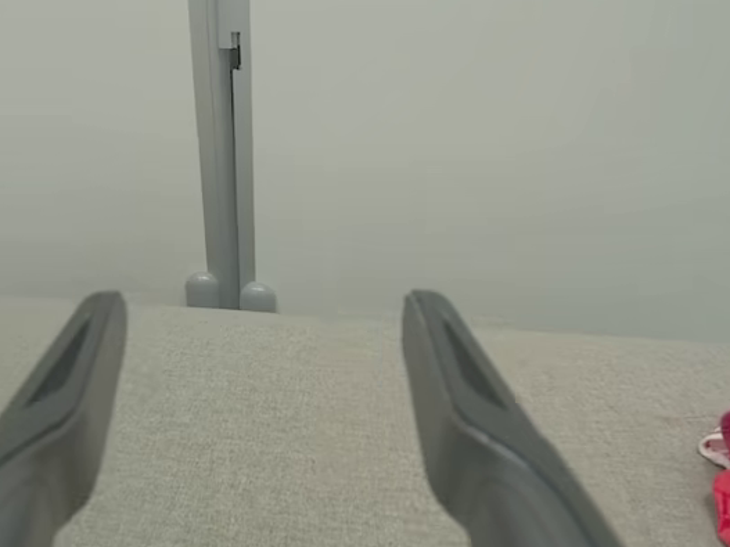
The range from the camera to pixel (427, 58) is 25.2 inches.
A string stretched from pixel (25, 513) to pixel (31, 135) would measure 28.7 inches.
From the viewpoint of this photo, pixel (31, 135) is 27.3 inches away.
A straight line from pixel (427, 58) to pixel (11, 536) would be 24.6 inches long.
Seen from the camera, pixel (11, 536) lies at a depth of 2.5 inches.
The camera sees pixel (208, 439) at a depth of 11.7 inches.
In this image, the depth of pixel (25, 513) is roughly 2.6 inches.
